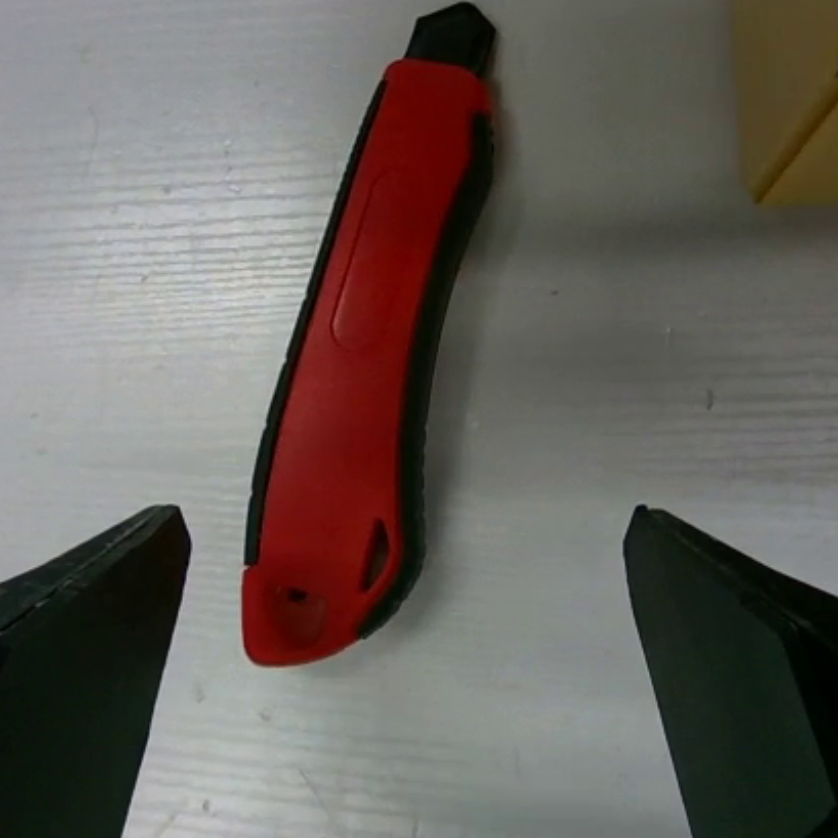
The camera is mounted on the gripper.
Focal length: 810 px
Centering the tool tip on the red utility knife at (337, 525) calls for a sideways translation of 14 mm to the left.
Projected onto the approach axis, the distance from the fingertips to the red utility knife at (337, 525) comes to 14 mm.
